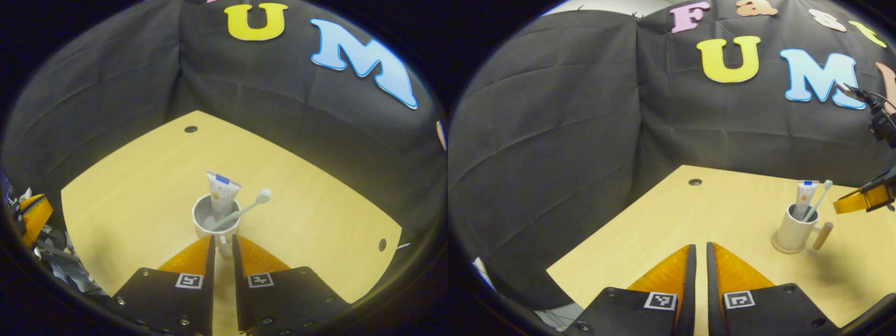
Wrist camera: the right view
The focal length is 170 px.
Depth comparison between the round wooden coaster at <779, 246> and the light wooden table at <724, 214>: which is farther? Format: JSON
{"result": "light wooden table"}
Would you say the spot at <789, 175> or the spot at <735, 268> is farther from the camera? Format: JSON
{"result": "spot at <789, 175>"}
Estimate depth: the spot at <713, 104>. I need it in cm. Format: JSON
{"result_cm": 77.3}
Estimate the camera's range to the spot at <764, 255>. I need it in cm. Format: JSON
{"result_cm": 30.0}
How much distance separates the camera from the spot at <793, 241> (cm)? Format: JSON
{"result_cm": 27.7}
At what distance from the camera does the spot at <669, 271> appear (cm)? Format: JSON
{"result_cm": 9.4}
